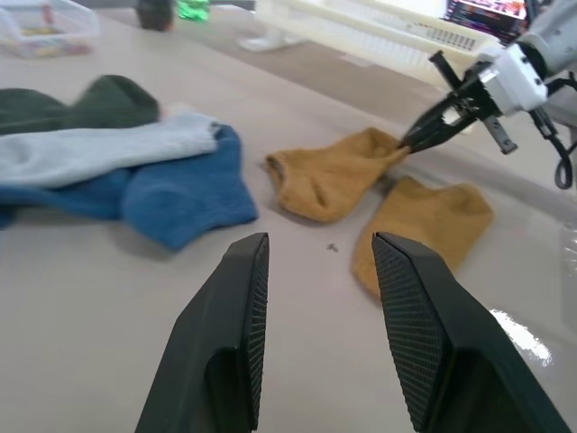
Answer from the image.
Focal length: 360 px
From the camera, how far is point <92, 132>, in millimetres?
around 278 mm
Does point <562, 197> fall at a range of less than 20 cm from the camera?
no
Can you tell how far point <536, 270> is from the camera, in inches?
around 10.9 in
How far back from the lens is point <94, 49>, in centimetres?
around 47.4 cm
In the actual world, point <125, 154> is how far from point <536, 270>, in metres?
around 0.324 m
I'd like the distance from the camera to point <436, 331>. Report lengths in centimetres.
around 6.4 cm
